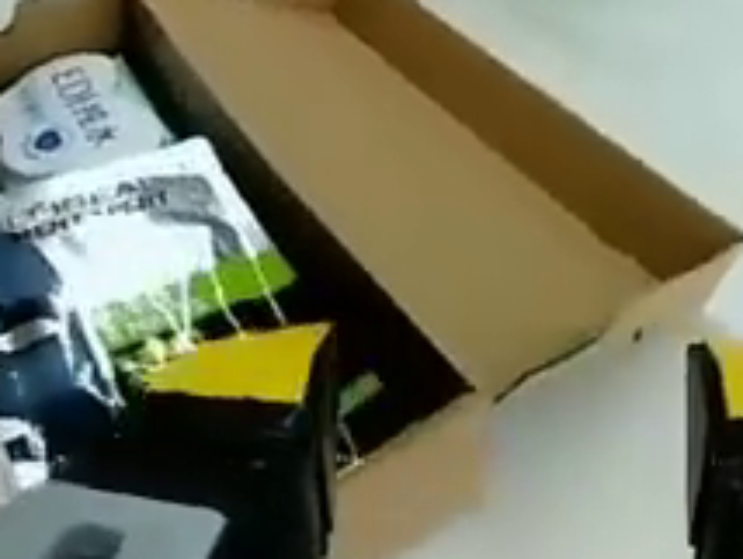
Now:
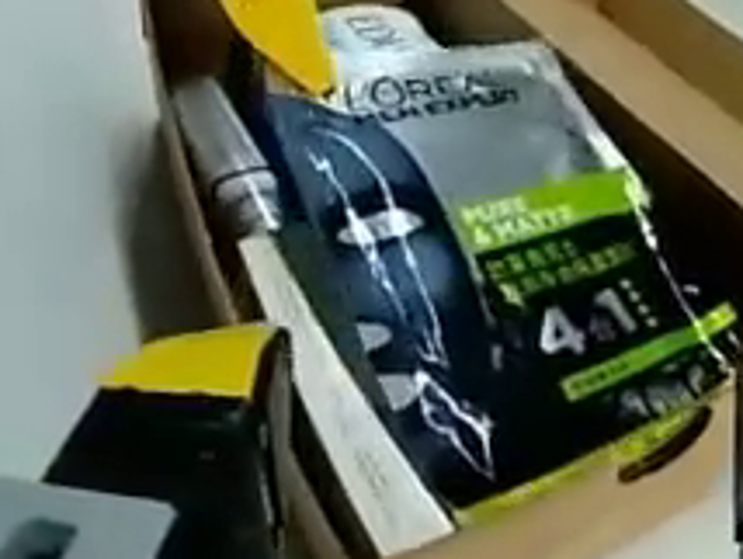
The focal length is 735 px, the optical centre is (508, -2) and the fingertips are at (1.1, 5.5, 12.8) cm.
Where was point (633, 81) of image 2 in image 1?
[355, 103]
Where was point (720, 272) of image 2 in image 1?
[364, 344]
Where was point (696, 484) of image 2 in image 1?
[396, 538]
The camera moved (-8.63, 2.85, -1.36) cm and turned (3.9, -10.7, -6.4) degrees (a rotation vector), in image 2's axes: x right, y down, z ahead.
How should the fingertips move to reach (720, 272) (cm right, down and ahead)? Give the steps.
Match in image 1: (364, 344)
Lens distortion: too large to triangulate
Depth by eye ≈ 22.3 cm
Right of the camera ≈ 7.0 cm
Down from the camera ≈ 9.0 cm
From the fingertips = (right, down, depth) - fingertips = (7.0, 9.0, 22.3) - (1.1, 5.5, 12.8) = (5.9, 3.5, 9.5) cm
Would the fingertips close on that exact spot? no
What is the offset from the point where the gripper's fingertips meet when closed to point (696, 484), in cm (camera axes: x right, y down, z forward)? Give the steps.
Match in image 1: (396, 538)
Lens distortion: too large to triangulate
Depth by eye ≈ 18.3 cm
Right of the camera ≈ 5.7 cm
Down from the camera ≈ 14.8 cm
From the fingertips = (right, down, depth) - fingertips = (5.7, 14.8, 18.3) - (1.1, 5.5, 12.8) = (4.6, 9.3, 5.5) cm
Would the fingertips close on that exact spot? no
